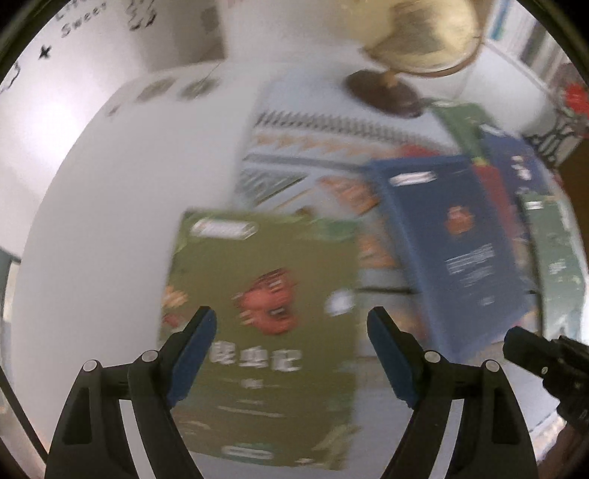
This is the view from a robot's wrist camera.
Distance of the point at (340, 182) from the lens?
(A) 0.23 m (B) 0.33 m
A
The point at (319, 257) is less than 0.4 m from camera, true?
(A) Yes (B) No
A
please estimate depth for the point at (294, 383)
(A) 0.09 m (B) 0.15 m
B
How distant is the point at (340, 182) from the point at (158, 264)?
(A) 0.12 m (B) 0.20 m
B
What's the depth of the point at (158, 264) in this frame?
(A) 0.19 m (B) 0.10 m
A
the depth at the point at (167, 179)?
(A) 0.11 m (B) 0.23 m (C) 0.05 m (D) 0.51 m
B
